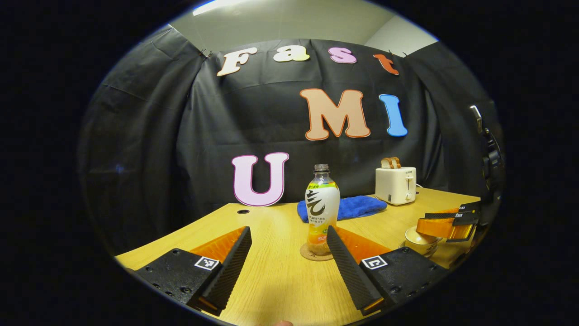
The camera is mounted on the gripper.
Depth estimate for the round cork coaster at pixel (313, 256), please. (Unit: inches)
It's about 8.7 in away.

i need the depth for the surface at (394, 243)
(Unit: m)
0.200 m, roughly.

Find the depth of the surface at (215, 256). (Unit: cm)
Somewhere near 7.6 cm.

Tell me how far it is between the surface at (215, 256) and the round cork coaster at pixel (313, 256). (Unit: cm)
21.5 cm

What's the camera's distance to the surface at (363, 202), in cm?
44.6 cm from the camera.

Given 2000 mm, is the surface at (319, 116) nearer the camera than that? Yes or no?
Yes.

